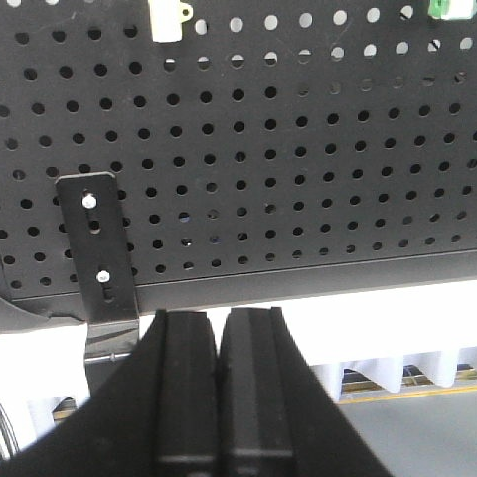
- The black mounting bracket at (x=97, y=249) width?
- Roughly 0.031 m.
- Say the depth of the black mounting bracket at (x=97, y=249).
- Roughly 0.264 m.
